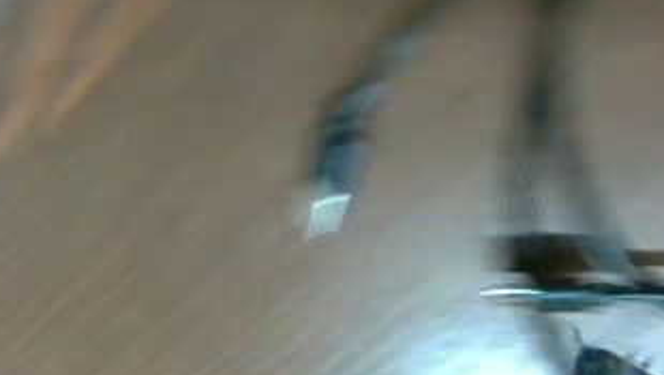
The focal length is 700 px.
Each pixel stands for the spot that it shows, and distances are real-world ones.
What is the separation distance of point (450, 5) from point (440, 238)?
0.06 meters

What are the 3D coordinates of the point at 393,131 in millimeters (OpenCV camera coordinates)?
(16, -15, 186)

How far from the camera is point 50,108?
0.21 meters

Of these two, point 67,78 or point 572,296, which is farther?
point 67,78

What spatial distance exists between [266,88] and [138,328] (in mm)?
90

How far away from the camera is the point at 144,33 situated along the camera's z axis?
197mm

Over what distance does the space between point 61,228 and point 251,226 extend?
0.220 feet

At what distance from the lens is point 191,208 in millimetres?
206

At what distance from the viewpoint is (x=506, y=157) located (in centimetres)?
18.0

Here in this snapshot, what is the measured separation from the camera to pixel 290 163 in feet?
0.64

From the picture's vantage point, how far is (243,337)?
210 mm

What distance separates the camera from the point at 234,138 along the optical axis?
197 millimetres

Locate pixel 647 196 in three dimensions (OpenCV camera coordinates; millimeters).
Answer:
(75, 2, 174)

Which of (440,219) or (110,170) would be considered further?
(110,170)

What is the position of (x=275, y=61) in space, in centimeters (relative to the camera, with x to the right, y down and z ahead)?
(-1.6, -3.4, 19.0)

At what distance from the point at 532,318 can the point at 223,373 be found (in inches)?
3.67

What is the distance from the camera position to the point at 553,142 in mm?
176

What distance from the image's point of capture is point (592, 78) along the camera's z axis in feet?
0.56

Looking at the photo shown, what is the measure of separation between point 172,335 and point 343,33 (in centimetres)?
10.8

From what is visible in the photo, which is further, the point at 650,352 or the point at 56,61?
the point at 56,61

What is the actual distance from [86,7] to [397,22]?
92 mm
